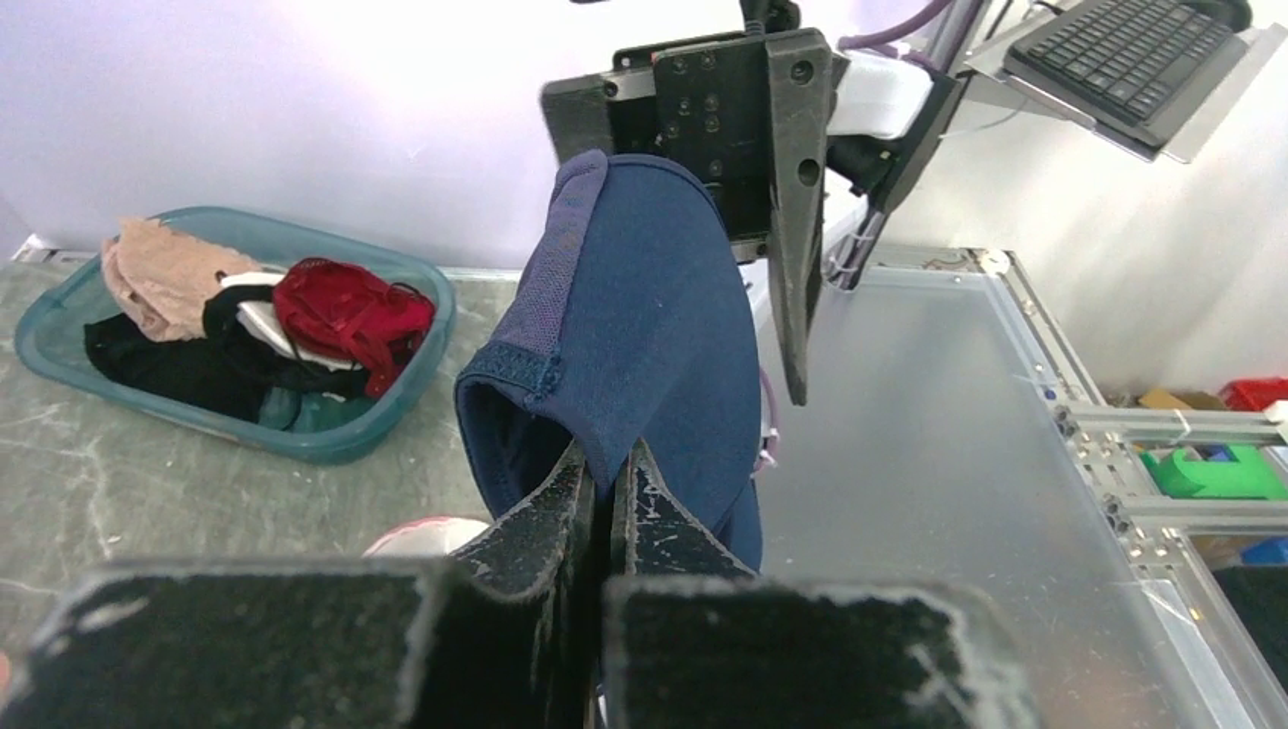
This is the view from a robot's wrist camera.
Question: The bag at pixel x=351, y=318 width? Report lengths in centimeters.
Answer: 14.1 centimeters

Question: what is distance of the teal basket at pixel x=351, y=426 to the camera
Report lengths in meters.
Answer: 0.562 meters

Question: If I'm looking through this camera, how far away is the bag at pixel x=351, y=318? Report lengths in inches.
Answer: 24.1 inches

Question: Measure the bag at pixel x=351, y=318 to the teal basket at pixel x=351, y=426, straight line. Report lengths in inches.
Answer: 4.4 inches

